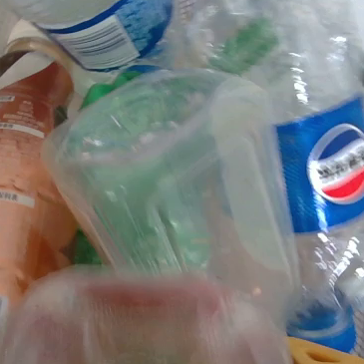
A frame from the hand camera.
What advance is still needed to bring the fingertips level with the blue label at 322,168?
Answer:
Approximately 6cm
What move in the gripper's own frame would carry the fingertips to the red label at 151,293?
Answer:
0cm right / 3cm up / 1cm back
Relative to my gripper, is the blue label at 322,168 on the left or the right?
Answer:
Right
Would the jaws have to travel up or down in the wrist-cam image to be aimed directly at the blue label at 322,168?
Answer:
Up
